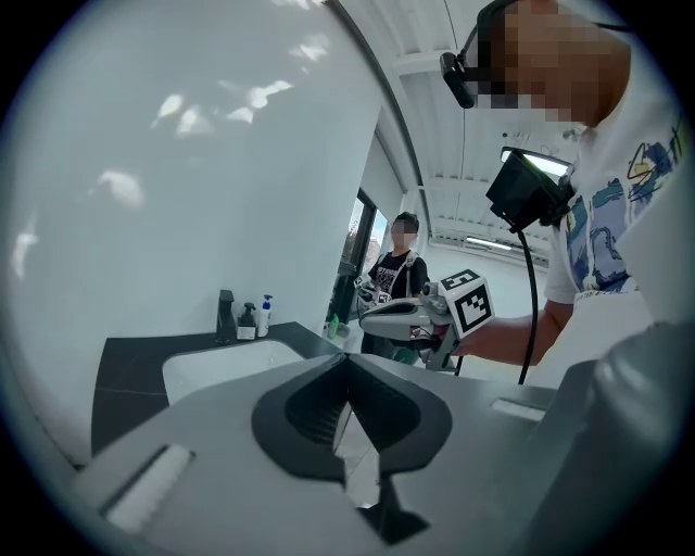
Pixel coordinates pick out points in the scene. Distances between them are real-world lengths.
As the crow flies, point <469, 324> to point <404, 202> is 2647 mm.
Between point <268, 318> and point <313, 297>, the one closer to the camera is point <268, 318>.
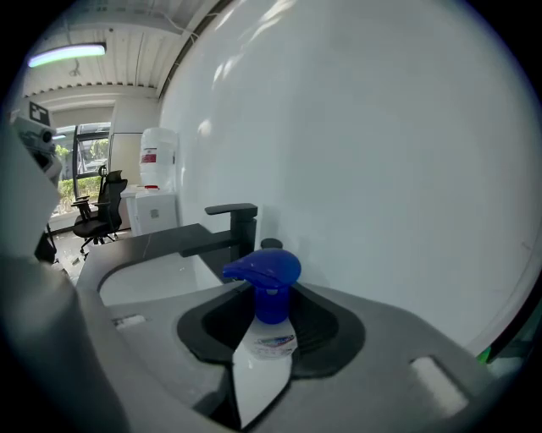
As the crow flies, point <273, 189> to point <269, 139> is 114 mm.
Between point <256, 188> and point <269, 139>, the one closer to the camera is point <269, 139>.
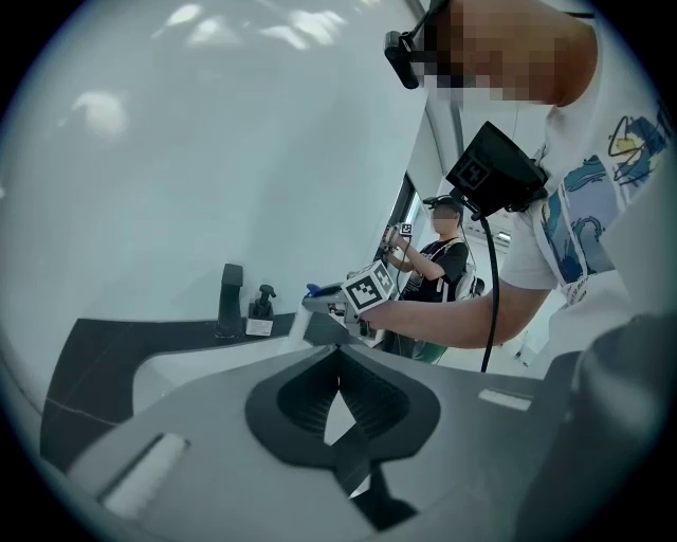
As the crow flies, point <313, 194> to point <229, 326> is 433 mm.
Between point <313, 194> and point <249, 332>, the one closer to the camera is point <249, 332>.
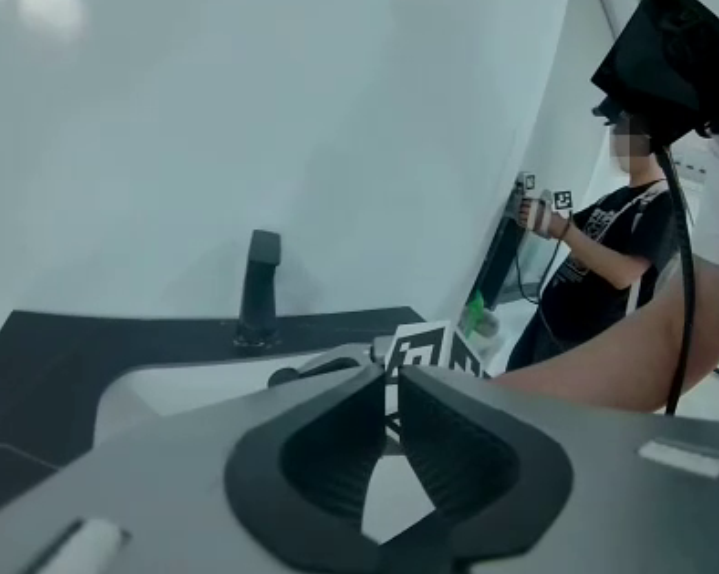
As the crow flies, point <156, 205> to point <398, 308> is 566 mm.
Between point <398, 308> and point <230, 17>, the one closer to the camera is point <230, 17>.
